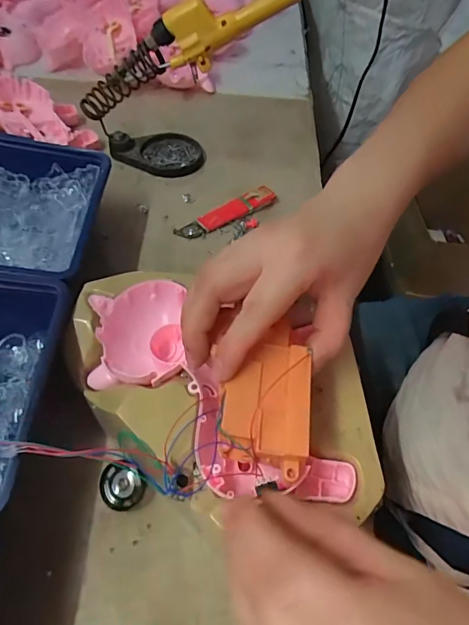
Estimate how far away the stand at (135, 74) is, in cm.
40.4
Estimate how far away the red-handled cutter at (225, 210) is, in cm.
39.8
